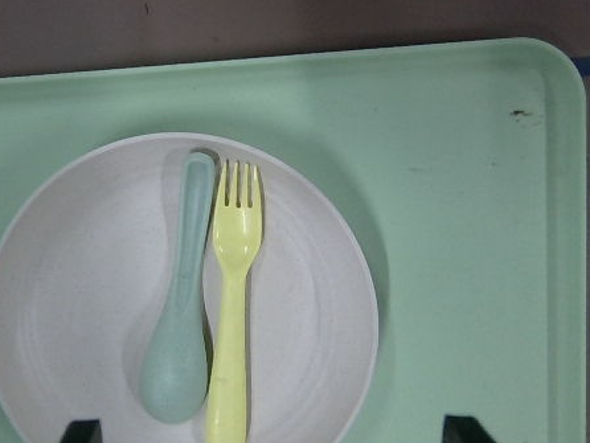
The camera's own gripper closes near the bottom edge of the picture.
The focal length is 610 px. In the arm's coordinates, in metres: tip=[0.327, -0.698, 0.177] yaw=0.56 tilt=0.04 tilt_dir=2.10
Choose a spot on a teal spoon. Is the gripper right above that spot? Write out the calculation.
Teal spoon: at (175, 368)
Where the gripper would land: (249, 309)
Offset right in the image: about -0.040 m
Offset up in the image: about -0.032 m
Image right, in the arm's axes = (cos(yaw), sin(yaw)) = (cos(0.56), sin(0.56)) = (0.847, 0.531)
Image up, in the arm's axes = (-sin(yaw), cos(yaw)) = (-0.531, 0.847)
Move = offset right * image right + offset up * image up = -0.040 * (0.847, 0.531) + (-0.032) * (-0.531, 0.847) = (-0.017, -0.048) m
Target = tip + move = (0.327, -0.698) + (-0.017, -0.048) = (0.310, -0.746) m
Length of the move = sqrt((-0.017)^2 + (-0.048)^2) = 0.051 m
Lined up (within 0.02 m)? 0.051 >= 0.02, so no
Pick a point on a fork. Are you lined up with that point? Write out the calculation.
Fork: at (237, 220)
Where the gripper would land: (249, 309)
Offset right in the image: about -0.006 m
Offset up in the image: about 0.047 m
Image right, in the arm's axes = (cos(yaw), sin(yaw)) = (cos(0.56), sin(0.56)) = (0.847, 0.531)
Image up, in the arm's axes = (-sin(yaw), cos(yaw)) = (-0.531, 0.847)
Move = offset right * image right + offset up * image up = -0.006 * (0.847, 0.531) + 0.047 * (-0.531, 0.847) = (-0.030, 0.037) m
Target = tip + move = (0.327, -0.698) + (-0.030, 0.037) = (0.297, -0.661) m
Length of the move = sqrt((-0.030)^2 + 0.037^2) = 0.048 m
Lined up (within 0.02 m)? 0.048 >= 0.02, so no
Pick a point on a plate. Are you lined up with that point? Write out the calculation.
Plate: at (84, 257)
Where the gripper would land: (249, 309)
Offset right in the image: about -0.086 m
Offset up in the image: about 0.029 m
Image right, in the arm's axes = (cos(yaw), sin(yaw)) = (cos(0.56), sin(0.56)) = (0.847, 0.531)
Image up, in the arm's axes = (-sin(yaw), cos(yaw)) = (-0.531, 0.847)
Move = offset right * image right + offset up * image up = -0.086 * (0.847, 0.531) + 0.029 * (-0.531, 0.847) = (-0.088, -0.021) m
Target = tip + move = (0.327, -0.698) + (-0.088, -0.021) = (0.239, -0.719) m
Length of the move = sqrt((-0.088)^2 + (-0.021)^2) = 0.090 m
Lined up (within 0.02 m)? 0.090 >= 0.02, so no
